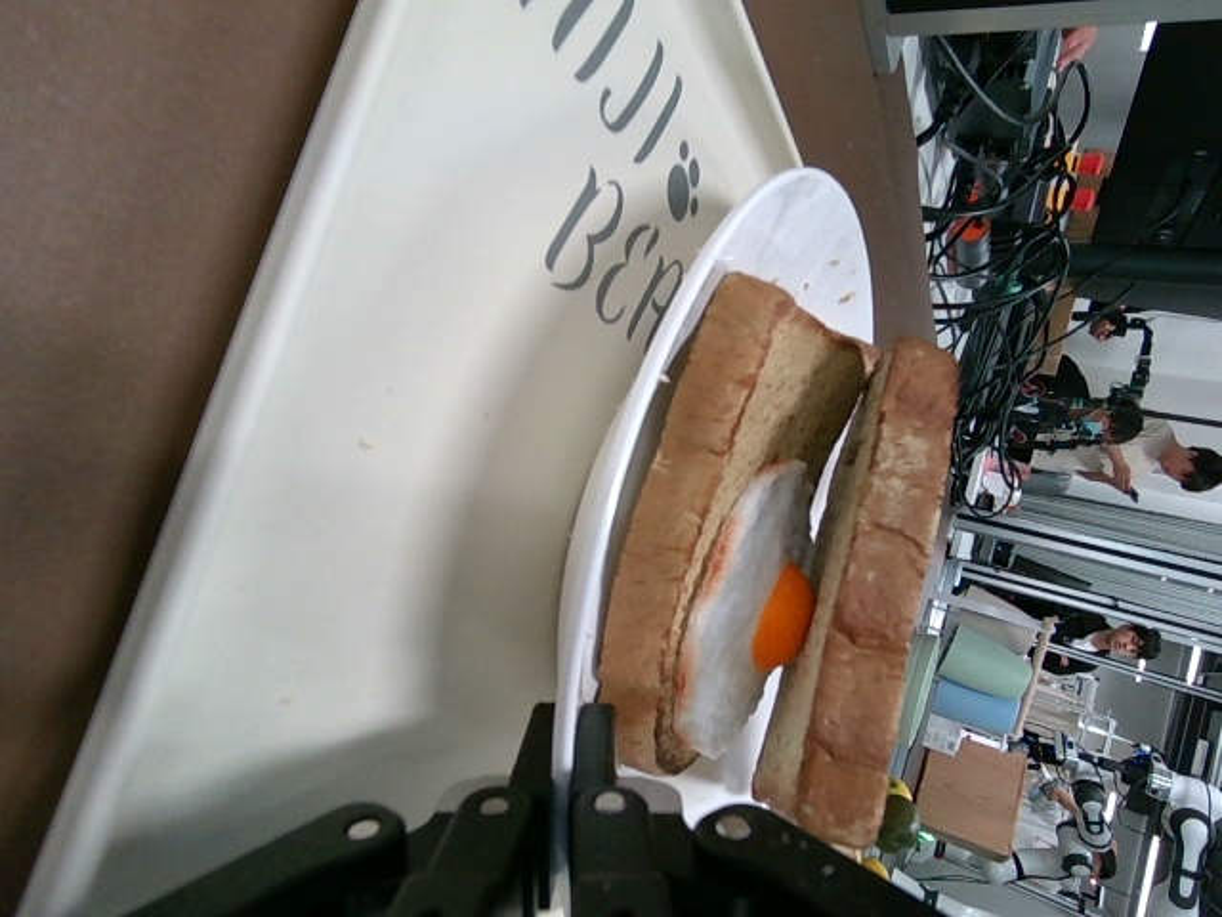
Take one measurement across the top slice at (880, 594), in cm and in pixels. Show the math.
Actual size ≈ 2.6 cm
Edge pixels: (819, 581), (923, 604)
Size in pixels = √((923 − 819)² + (604 − 581)²) = 107 px
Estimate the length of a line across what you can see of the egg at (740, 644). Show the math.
Actual size ≈ 8.6 cm
Edge pixels: (703, 752), (803, 463)
Size in pixels = √((803 − 703)² + (752 − 463)²) = 306 px
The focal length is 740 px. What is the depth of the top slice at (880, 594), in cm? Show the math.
Depth = focal length × actual size / size in pixels = 740 × 2.6 / 107 = 18.0 cm
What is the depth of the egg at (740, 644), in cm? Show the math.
Depth = focal length × actual size / size in pixels = 740 × 8.6 / 306 = 20.8 cm
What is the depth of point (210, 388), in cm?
9.9
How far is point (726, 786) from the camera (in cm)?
25.2
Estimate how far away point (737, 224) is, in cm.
16.8
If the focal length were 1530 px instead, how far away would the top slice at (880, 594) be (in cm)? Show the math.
Depth = focal length × actual size / size in pixels = 1530 × 2.6 / 107 = 37.2 cm
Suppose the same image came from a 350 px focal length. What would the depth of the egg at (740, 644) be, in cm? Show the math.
Depth = focal length × actual size / size in pixels = 350 × 8.6 / 306 = 9.8 cm
